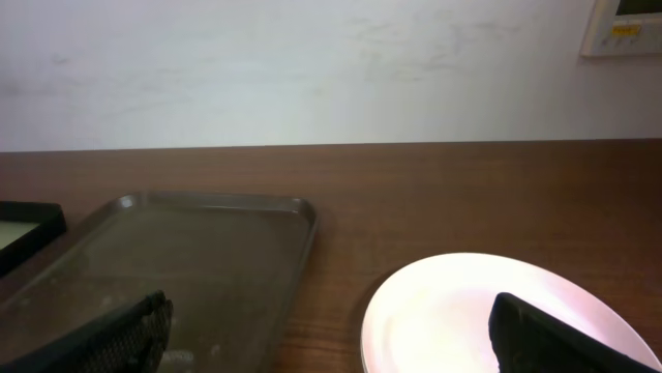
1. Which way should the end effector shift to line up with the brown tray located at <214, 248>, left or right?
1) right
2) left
2
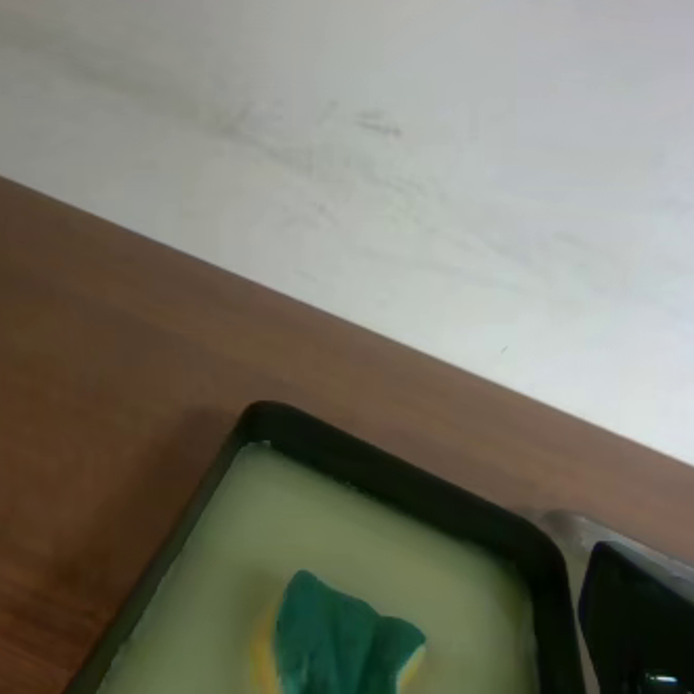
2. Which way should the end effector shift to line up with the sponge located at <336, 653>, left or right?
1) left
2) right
2
